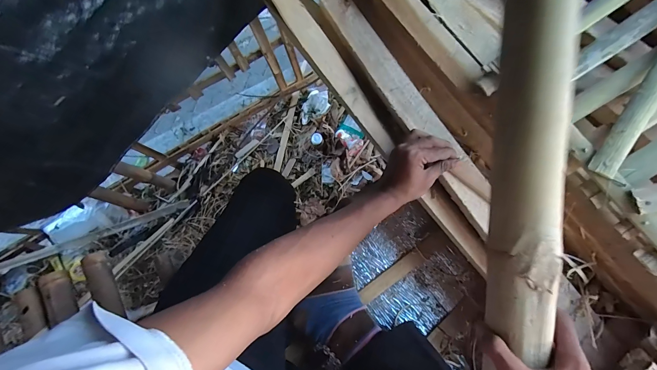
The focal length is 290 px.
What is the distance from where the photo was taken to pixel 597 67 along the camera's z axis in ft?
1.267

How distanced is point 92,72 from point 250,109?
671 millimetres

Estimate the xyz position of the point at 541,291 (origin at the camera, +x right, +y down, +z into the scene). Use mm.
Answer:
(198, 98, 265)

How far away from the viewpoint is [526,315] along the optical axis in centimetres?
27.0

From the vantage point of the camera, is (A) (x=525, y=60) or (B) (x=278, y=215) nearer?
(A) (x=525, y=60)

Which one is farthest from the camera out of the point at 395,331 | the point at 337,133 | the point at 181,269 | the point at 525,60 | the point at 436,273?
the point at 337,133

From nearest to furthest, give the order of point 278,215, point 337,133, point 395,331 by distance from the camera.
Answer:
point 395,331 < point 278,215 < point 337,133

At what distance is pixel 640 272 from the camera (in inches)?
13.62

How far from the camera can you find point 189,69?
633mm

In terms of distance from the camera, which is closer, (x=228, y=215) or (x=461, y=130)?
(x=461, y=130)

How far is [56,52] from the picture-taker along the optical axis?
0.397m

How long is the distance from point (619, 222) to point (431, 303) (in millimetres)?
277

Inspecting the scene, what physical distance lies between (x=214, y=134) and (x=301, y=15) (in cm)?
69.0

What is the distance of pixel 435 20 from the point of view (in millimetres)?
461

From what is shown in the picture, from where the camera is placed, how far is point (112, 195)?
93.0 centimetres

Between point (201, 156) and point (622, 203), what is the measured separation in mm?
1135

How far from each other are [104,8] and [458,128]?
1.900ft

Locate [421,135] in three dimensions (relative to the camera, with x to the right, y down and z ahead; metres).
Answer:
(0.138, -0.073, 0.424)

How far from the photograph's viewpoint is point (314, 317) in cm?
43.7

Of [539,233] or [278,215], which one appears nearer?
[539,233]

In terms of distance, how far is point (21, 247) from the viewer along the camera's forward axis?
38.75 inches

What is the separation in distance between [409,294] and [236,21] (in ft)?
2.252

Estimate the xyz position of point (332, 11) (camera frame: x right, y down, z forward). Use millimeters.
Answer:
(8, -325, 535)
